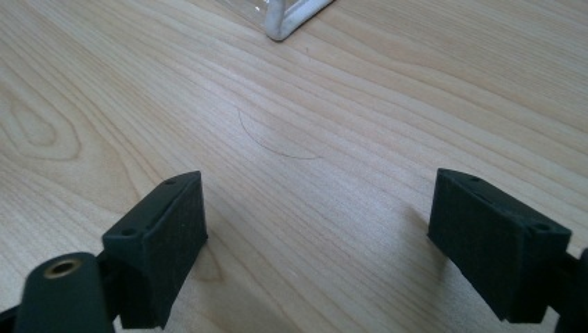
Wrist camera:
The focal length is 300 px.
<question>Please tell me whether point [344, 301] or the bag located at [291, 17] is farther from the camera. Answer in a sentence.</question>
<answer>Comparing point [344, 301] with the bag located at [291, 17], the object at greater depth is the bag located at [291, 17].</answer>
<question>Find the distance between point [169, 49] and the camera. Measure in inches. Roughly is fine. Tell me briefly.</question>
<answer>The distance between the lens and point [169, 49] is 6 inches.</answer>
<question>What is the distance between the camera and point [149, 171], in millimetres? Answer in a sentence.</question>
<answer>Seen from the camera, point [149, 171] lies at a depth of 120 millimetres.</answer>
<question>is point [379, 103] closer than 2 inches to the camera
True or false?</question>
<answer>false</answer>
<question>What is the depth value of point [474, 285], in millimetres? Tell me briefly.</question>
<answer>The camera sees point [474, 285] at a depth of 73 millimetres.</answer>
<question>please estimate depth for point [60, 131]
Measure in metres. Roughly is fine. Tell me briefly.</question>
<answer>Point [60, 131] lies at roughly 0.13 metres from the camera.</answer>
